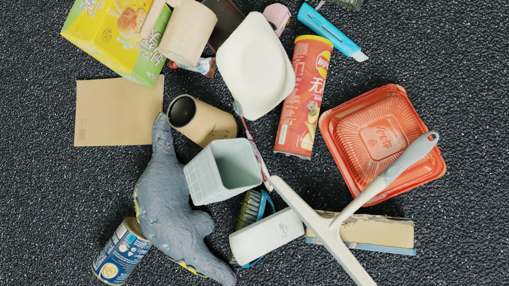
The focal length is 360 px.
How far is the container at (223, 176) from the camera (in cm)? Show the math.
Opposite edges: (186, 181), (255, 158)
True span across the view ~ 13.1 cm
Span in pixels = sqrt((255 - 186)**2 + (181 - 158)**2) = 73 px
Depth = focal length * true span / span in pixels = 360 * 13.1 / 73 = 64.6 cm
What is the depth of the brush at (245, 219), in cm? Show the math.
Opposite edges: (264, 190), (241, 267)
True span across the view ~ 14.7 cm
Span in pixels = sqrt((264 - 241)**2 + (267 - 190)**2) = 80 px
Depth = focal length * true span / span in pixels = 360 * 14.7 / 80 = 66.2 cm
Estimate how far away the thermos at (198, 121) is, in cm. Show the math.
Opposite edges: (168, 107), (235, 137)
True span across the view ~ 13.4 cm
Span in pixels = sqrt((235 - 168)**2 + (137 - 107)**2) = 73 px
Depth = focal length * true span / span in pixels = 360 * 13.4 / 73 = 66.1 cm
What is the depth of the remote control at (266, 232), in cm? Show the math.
Opposite edges: (231, 252), (299, 218)
True span across the view ~ 13.1 cm
Span in pixels = sqrt((299 - 231)**2 + (252 - 218)**2) = 76 px
Depth = focal length * true span / span in pixels = 360 * 13.1 / 76 = 62.1 cm
